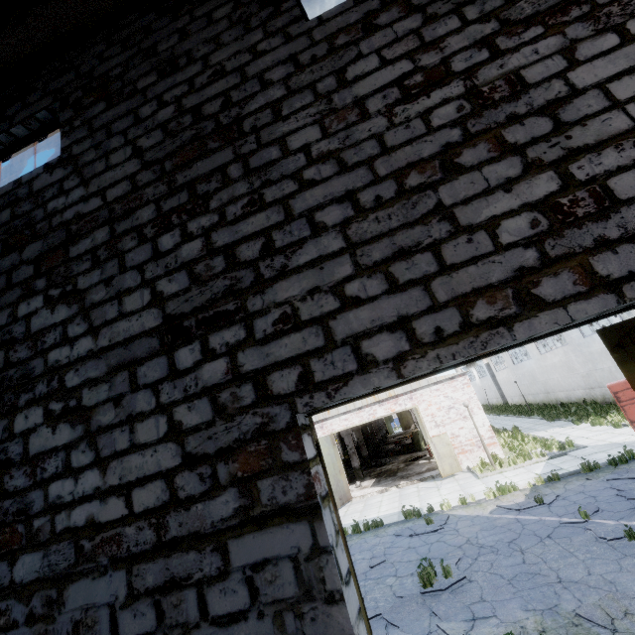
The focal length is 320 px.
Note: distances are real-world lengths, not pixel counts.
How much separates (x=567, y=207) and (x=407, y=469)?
78.3 ft

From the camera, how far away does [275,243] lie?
2.95 metres

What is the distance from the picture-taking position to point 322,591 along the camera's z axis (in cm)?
212

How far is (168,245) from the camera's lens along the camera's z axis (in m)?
3.28

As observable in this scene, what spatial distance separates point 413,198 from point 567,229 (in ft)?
3.75

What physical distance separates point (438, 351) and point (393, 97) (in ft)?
8.10

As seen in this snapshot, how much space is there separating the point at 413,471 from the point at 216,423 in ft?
72.8

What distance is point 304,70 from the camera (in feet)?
11.3

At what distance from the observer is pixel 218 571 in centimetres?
232

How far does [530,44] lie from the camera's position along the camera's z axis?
9.24ft

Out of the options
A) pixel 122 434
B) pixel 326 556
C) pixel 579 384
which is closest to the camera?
pixel 326 556

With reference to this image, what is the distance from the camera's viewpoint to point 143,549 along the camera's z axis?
251cm

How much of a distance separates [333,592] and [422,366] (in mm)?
1619

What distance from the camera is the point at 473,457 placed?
18125mm

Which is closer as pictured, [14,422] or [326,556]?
[326,556]

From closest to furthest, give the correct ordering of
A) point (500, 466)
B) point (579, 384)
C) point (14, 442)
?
point (14, 442) < point (500, 466) < point (579, 384)

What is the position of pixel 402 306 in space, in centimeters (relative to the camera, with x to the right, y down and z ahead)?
(66, -9, 249)

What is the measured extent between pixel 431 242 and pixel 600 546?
30.4 feet

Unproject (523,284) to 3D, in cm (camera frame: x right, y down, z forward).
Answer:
(149, -24, 230)

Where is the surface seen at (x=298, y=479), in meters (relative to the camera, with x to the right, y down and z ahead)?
(-0.14, 1.20, 2.35)

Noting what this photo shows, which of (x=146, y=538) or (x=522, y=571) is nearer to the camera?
(x=146, y=538)

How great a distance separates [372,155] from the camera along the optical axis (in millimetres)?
2932

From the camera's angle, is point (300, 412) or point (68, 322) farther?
point (68, 322)
